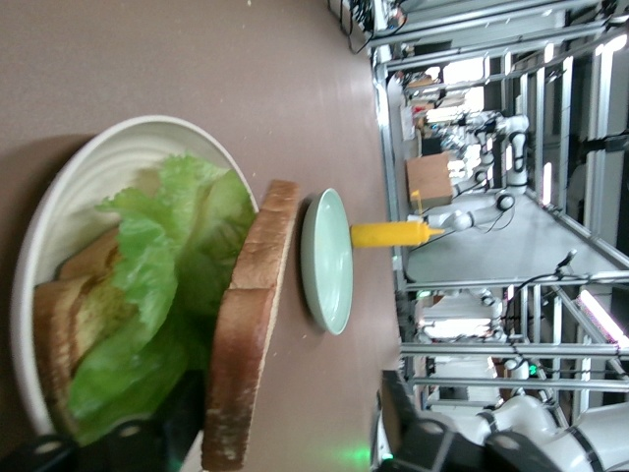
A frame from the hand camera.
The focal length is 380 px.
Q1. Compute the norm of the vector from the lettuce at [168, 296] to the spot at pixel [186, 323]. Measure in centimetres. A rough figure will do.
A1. I get 2 centimetres.

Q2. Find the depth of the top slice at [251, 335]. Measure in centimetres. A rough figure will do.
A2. The camera is 13 centimetres from the top slice at [251, 335].

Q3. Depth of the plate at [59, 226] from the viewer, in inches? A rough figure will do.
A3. That's 6 inches.

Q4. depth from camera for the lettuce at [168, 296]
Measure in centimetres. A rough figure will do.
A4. Looks like 16 centimetres.

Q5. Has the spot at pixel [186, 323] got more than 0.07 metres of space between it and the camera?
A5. Yes

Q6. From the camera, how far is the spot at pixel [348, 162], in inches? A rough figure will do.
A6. 32 inches.

